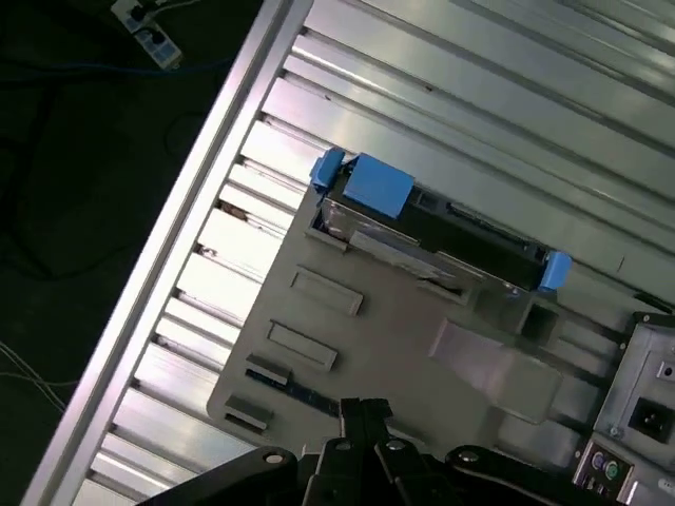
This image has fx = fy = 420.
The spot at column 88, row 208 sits 115.2 centimetres from the camera.
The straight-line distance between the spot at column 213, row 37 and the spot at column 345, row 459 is 130.4 centimetres.
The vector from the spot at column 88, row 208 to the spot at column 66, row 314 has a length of 30.1 centimetres.
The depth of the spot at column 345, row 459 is 10.5 centimetres.
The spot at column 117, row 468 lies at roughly 33.0 centimetres from the camera.
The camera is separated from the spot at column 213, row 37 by 116.9 centimetres.
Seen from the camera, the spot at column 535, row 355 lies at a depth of 33.6 centimetres.
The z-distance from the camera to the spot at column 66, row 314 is 114.9 centimetres.
